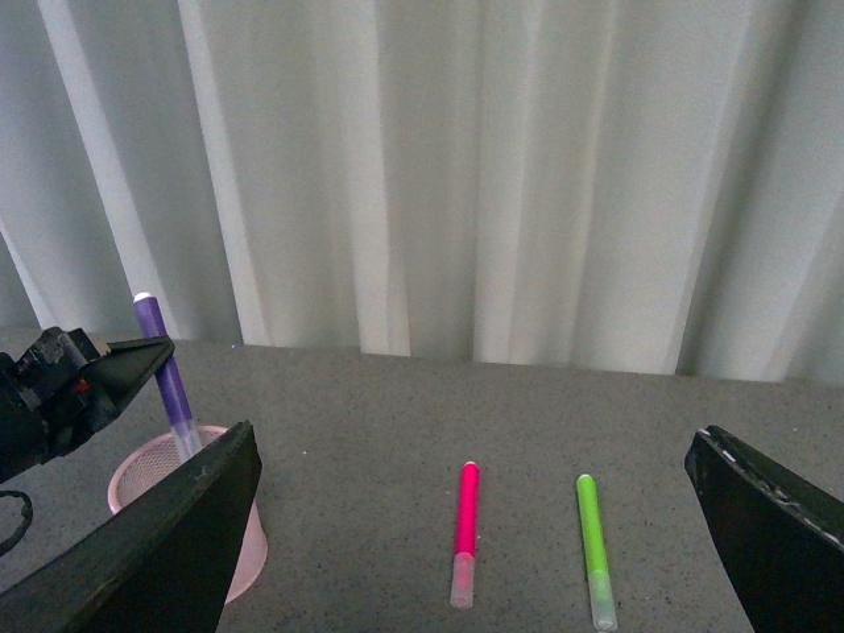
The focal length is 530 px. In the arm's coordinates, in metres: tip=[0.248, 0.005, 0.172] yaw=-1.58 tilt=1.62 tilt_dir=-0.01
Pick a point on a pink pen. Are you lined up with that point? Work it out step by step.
Pink pen: at (470, 478)
Spot straight below the gripper: below the image
Offset right in the image ≈ 0.024 m
Offset up in the image ≈ 0.267 m
Image right, in the arm's axes = (cos(yaw), sin(yaw)) = (cos(-1.58), sin(-1.58)) = (-0.009, -1.000)
Image up, in the arm's axes = (-sin(yaw), cos(yaw)) = (1.000, -0.009)
Move = offset right * image right + offset up * image up = 0.024 * (-0.009, -1.000) + 0.267 * (1.000, -0.009) = (0.267, -0.026) m
New position = tip + move = (0.248, 0.005) + (0.267, -0.026) = (0.515, -0.021) m
Length of the move = sqrt(0.267^2 + (-0.026)^2) = 0.268 m
Lined up (within 0.02 m)? 0.268 >= 0.02, so no
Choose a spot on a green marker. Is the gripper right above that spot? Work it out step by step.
Green marker: at (602, 600)
Spot straight below the gripper: below the image
Offset right in the image ≈ 0.106 m
Offset up in the image ≈ 0.152 m
Image right, in the arm's axes = (cos(yaw), sin(yaw)) = (cos(-1.58), sin(-1.58)) = (-0.009, -1.000)
Image up, in the arm's axes = (-sin(yaw), cos(yaw)) = (1.000, -0.009)
Move = offset right * image right + offset up * image up = 0.106 * (-0.009, -1.000) + 0.152 * (1.000, -0.009) = (0.151, -0.107) m
New position = tip + move = (0.248, 0.005) + (0.151, -0.107) = (0.399, -0.102) m
Length of the move = sqrt(0.151^2 + (-0.107)^2) = 0.185 m
Lined up (within 0.02 m)? 0.185 >= 0.02, so no
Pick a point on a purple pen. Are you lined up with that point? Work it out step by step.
Purple pen: at (148, 310)
Spot straight below the gripper: below the image
Offset right in the image ≈ -0.183 m
Offset up in the image ≈ 0.213 m
Image right, in the arm's axes = (cos(yaw), sin(yaw)) = (cos(-1.58), sin(-1.58)) = (-0.009, -1.000)
Image up, in the arm's axes = (-sin(yaw), cos(yaw)) = (1.000, -0.009)
Move = offset right * image right + offset up * image up = -0.183 * (-0.009, -1.000) + 0.213 * (1.000, -0.009) = (0.215, 0.181) m
New position = tip + move = (0.248, 0.005) + (0.215, 0.181) = (0.463, 0.186) m
Length of the move = sqrt(0.215^2 + 0.181^2) = 0.281 m
Lined up (within 0.02 m)? 0.281 >= 0.02, so no
